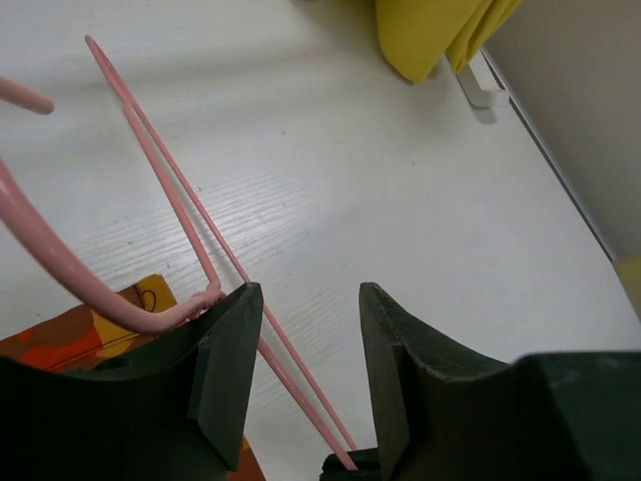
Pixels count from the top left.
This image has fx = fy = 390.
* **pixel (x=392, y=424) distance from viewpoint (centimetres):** 7.9
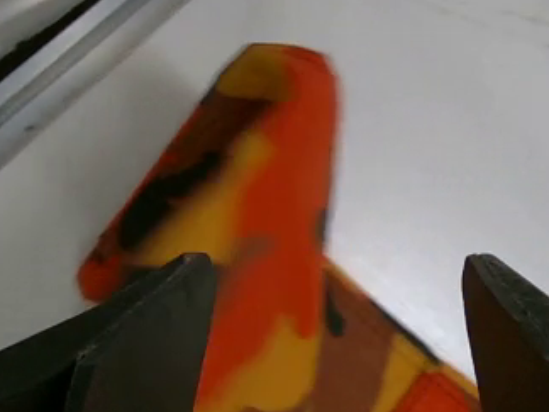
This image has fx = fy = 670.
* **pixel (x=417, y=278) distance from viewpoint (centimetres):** 42.7
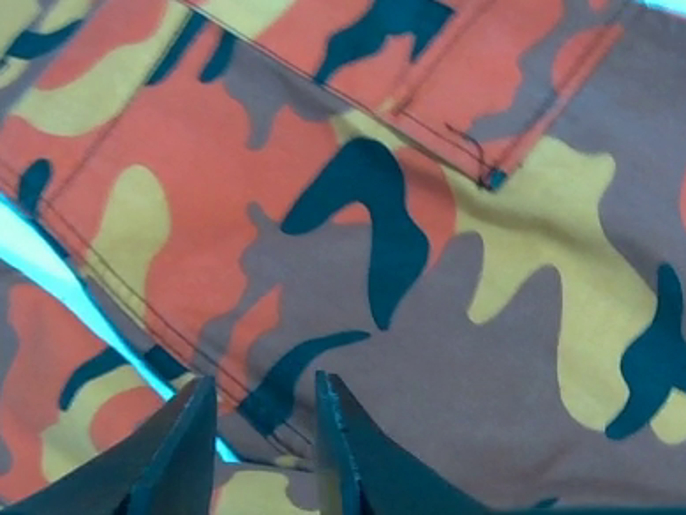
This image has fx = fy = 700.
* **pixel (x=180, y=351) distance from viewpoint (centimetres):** 27.5
